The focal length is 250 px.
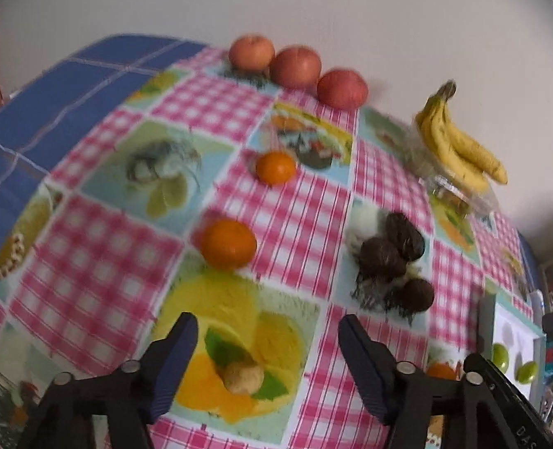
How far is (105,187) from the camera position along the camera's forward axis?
0.186 meters

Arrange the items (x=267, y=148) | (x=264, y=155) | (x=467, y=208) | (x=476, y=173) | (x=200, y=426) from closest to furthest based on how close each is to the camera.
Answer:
1. (x=200, y=426)
2. (x=264, y=155)
3. (x=267, y=148)
4. (x=476, y=173)
5. (x=467, y=208)

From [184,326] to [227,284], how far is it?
0.090 meters

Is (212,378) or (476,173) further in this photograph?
(476,173)

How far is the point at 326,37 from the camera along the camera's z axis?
1.119ft

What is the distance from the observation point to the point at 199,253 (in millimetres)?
184

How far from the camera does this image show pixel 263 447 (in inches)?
4.82

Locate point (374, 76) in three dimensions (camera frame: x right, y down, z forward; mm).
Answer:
(174, -267, 371)

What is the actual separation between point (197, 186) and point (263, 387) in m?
0.172

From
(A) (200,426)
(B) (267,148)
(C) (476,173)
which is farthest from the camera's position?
(C) (476,173)

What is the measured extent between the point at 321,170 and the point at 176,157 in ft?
0.490

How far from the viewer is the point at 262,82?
346mm

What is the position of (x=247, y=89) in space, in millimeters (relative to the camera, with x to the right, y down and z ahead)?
(-38, -191, 318)

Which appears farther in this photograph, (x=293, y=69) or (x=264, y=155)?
(x=293, y=69)

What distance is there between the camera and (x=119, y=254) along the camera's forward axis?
0.163 m

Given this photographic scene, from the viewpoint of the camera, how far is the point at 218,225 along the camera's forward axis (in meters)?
0.168

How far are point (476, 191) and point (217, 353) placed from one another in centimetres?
39.3

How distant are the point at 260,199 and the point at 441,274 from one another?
0.225 m

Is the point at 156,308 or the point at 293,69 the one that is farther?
the point at 293,69

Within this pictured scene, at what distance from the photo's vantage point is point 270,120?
0.936ft

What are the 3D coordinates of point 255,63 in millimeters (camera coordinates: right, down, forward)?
(-28, -246, 328)

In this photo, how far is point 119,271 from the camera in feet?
0.516

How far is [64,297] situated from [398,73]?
0.537 m
